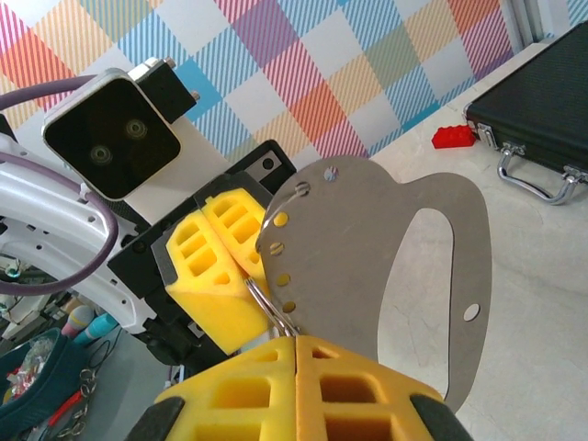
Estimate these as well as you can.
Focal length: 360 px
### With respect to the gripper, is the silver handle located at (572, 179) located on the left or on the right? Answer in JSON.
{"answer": "right"}

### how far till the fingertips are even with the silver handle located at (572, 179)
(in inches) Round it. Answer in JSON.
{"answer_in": 12}

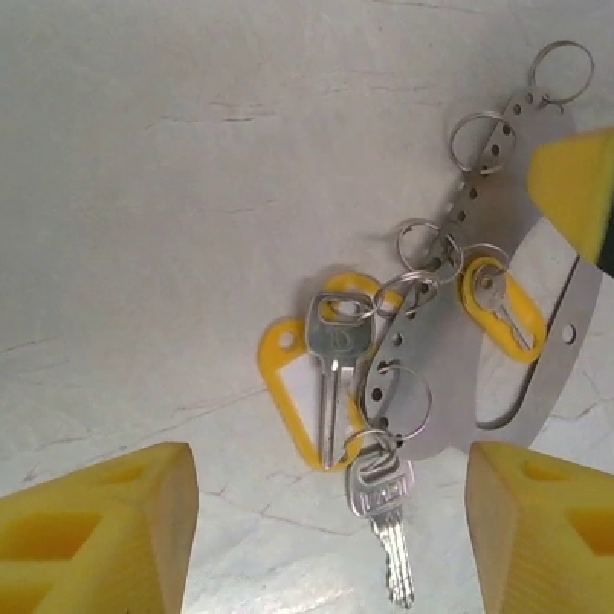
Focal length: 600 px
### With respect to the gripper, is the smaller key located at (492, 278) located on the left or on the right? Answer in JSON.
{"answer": "right"}

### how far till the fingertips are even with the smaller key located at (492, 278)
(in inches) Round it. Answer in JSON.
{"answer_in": 5}

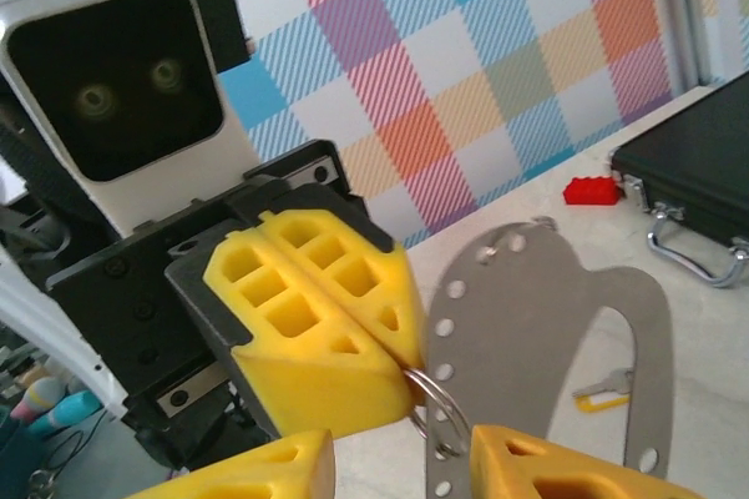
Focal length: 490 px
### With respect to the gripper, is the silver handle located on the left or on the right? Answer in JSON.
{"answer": "right"}

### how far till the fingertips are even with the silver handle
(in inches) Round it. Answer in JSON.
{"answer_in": 12}

